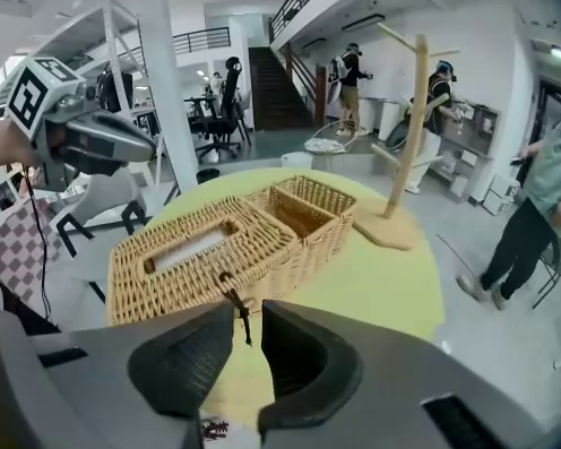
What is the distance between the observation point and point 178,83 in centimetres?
110.5

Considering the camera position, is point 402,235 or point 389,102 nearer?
point 402,235

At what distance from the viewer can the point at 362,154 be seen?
212.1 centimetres

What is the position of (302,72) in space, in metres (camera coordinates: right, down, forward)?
(0.696, -3.727, 3.395)

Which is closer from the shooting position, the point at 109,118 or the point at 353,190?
the point at 109,118

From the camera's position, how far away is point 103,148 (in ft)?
0.38

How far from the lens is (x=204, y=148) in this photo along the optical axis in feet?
6.30

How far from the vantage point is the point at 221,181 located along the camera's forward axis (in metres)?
0.50

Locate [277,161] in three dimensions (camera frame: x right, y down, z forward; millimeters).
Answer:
(-20, -742, 1928)

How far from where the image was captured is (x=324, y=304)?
22.7 cm

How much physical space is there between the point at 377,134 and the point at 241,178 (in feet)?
12.69

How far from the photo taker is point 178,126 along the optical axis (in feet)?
4.11

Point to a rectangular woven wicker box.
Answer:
(219, 242)

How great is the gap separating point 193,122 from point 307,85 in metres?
3.31

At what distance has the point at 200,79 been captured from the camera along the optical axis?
431.1 cm

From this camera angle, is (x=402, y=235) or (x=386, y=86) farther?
(x=386, y=86)

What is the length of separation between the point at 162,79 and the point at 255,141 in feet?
5.41

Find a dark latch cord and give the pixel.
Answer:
[244,312]

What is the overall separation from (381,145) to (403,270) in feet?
10.14

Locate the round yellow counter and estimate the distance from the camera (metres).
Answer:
(388, 281), 0.248 metres
